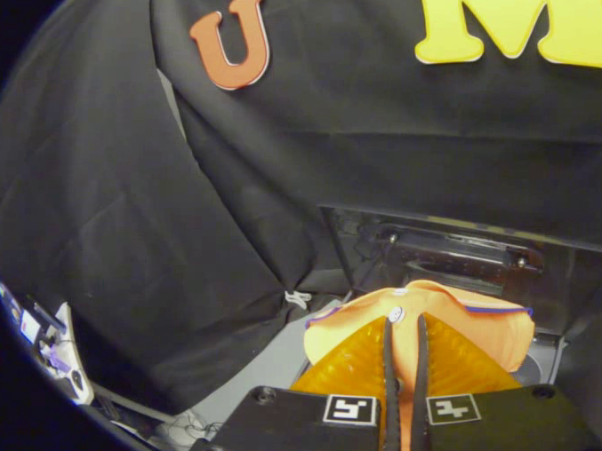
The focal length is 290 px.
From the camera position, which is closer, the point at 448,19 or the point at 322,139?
the point at 448,19

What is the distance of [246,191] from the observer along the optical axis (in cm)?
101.8

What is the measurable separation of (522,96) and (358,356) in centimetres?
52.1

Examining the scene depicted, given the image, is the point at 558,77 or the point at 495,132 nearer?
the point at 558,77

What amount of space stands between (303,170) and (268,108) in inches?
8.82

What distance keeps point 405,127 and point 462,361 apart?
0.557 metres

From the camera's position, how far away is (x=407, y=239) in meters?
0.304

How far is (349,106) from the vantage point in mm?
569

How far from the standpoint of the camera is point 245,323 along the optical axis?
1303 mm

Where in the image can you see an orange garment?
(487, 330)

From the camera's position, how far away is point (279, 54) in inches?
21.47

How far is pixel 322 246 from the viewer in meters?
1.133

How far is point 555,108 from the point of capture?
30.5 cm

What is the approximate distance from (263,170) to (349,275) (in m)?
0.557

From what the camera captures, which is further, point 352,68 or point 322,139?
point 322,139

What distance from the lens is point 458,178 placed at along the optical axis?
0.546 m

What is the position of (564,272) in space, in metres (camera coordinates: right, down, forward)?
(0.261, 0.065, 0.198)

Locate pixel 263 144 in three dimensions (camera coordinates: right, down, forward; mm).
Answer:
(-124, -267, 820)
